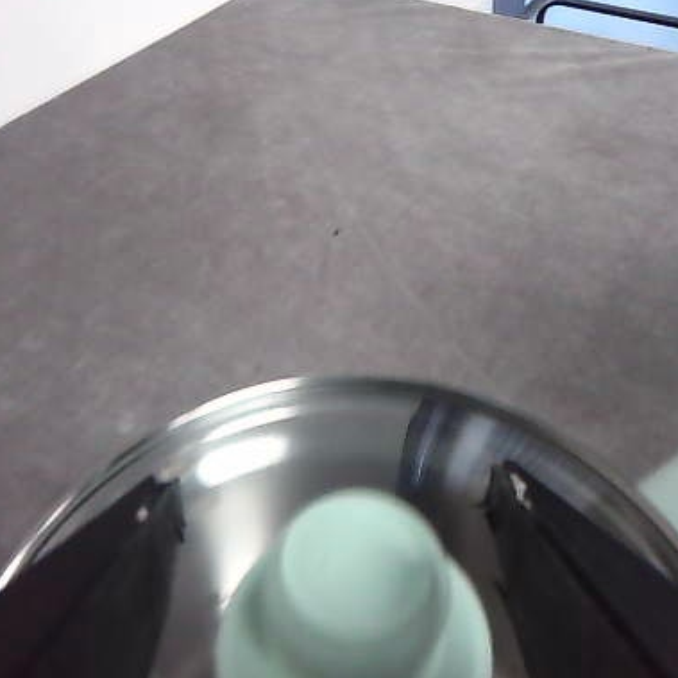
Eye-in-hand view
fingertip-to-lid displacement:
Right by 0.002 metres, down by 0.019 metres, back by 0.006 metres.
